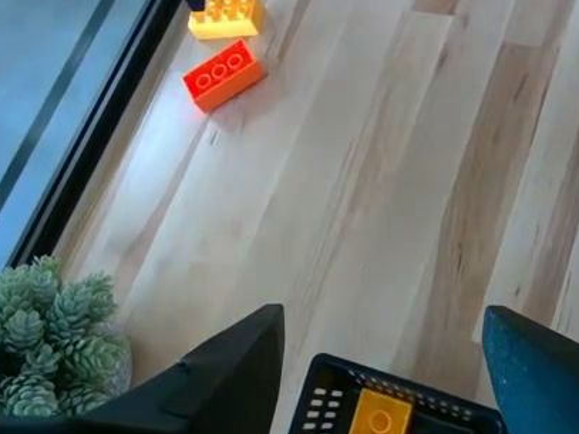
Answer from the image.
**Relative to my fingertips, how far to the side is the yellow block at (231, 17)? Give it in cm. Return JSON. Positive means right.**
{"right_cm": -11.9}

**Which way, and how far, should the hand shift sideways to be centered on the black basket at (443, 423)? Give it in cm. Return JSON. Use signs: + is right.**
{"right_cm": 4.7}

**Give the horizontal offset in the image from the fingertips to the red block at (231, 71). Give it in cm. Return JSON. Count right as positive.**
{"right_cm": -11.5}

**In the approach direction, what's the distance between the fingertips and the yellow block at (231, 17)? Give it in cm. Return JSON.**
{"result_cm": 36.4}

**how far forward must the claw go to be level with the black basket
Give it in cm. Return JSON.**
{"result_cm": 13.6}

**I want to know how far the red block at (231, 71) is from the camera. Give it in cm. Return JSON.**
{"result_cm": 40.0}

